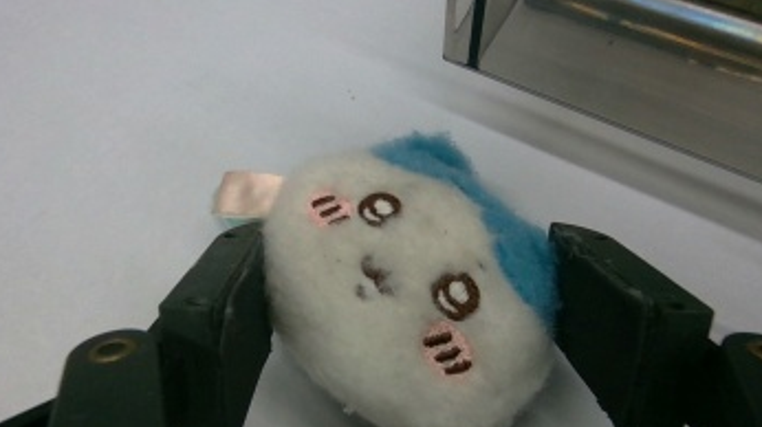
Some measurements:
What distance separates the little plush toy from the camera (centimetres)?
6.9 cm

How wide should I open the fingers to get around the little plush toy (centimetres)?
5.2 cm

